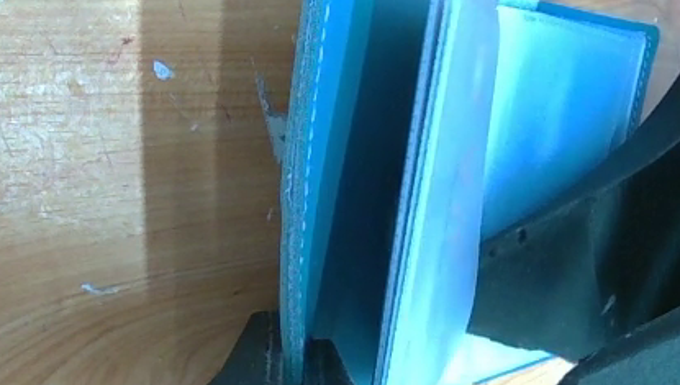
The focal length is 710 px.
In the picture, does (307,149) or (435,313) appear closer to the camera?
(307,149)

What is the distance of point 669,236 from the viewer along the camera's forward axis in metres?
0.189

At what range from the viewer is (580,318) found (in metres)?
0.181

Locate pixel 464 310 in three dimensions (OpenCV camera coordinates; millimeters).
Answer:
(28, 27, 161)

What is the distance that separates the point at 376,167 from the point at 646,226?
0.291 feet

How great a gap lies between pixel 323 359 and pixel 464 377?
86 mm

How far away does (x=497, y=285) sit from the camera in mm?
175

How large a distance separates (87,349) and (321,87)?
62mm

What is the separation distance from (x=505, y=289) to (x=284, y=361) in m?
0.076

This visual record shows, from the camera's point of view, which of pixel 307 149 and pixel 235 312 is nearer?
pixel 307 149

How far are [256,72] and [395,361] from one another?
60 millimetres

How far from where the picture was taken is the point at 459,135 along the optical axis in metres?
0.129

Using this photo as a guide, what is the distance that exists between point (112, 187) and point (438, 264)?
0.061 meters

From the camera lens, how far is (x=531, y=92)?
0.183m

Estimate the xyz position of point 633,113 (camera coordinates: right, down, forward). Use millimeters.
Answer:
(85, -22, 212)

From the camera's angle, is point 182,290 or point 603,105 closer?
point 182,290

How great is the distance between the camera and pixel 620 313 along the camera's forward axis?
0.187m

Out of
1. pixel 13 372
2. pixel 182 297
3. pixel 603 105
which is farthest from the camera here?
pixel 603 105

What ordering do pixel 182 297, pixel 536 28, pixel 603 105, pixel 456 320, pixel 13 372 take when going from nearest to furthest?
1. pixel 13 372
2. pixel 182 297
3. pixel 456 320
4. pixel 536 28
5. pixel 603 105

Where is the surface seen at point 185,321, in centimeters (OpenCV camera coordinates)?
(-3.0, 2.5, 13.6)

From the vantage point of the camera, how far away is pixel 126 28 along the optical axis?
118mm

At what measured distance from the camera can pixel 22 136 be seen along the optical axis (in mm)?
110

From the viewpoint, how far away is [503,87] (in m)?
0.176
